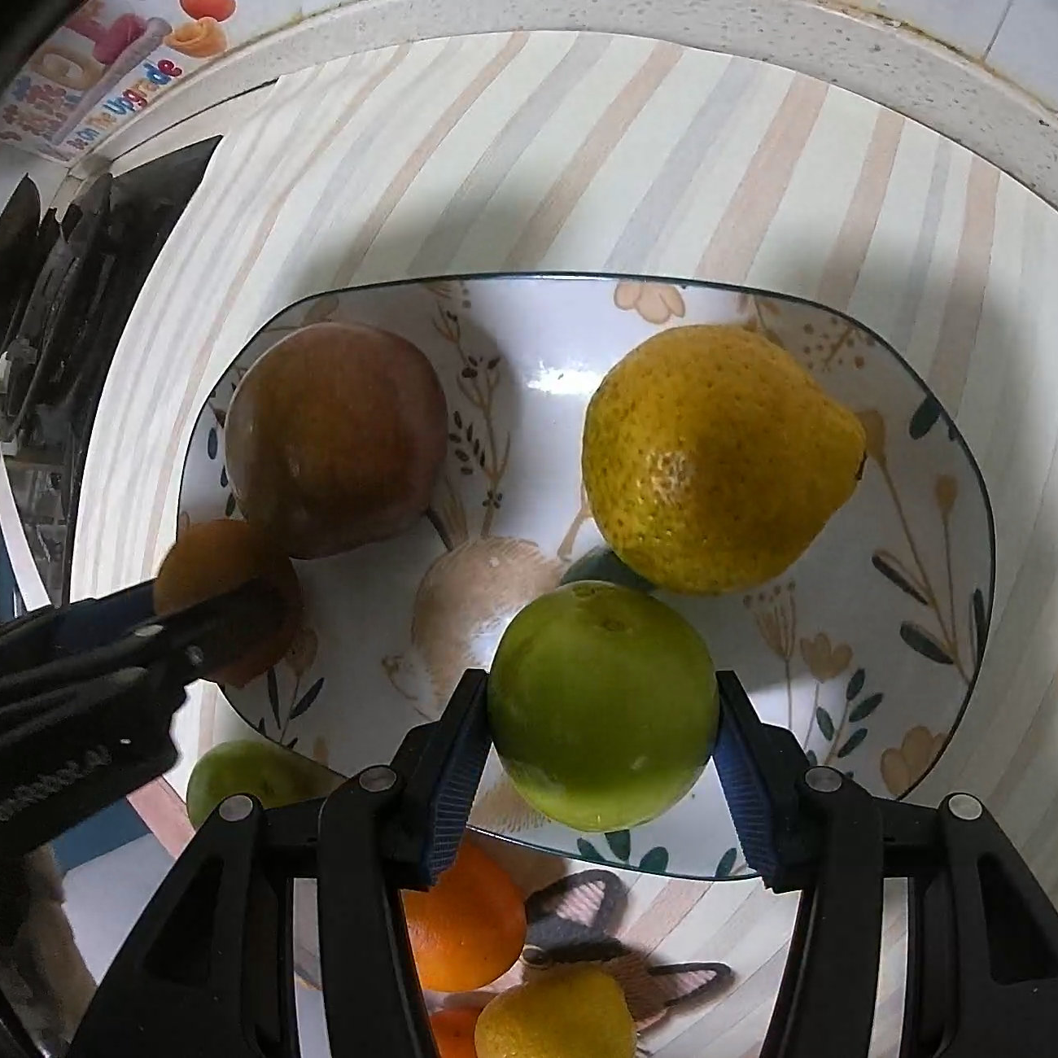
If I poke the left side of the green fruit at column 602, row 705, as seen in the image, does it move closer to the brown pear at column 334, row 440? no
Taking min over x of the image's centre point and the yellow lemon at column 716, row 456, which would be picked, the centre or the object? the centre
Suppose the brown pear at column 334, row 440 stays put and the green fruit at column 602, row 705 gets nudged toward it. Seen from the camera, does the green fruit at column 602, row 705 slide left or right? left
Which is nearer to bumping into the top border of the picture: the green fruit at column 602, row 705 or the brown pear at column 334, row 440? the brown pear
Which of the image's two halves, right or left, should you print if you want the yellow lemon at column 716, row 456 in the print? right
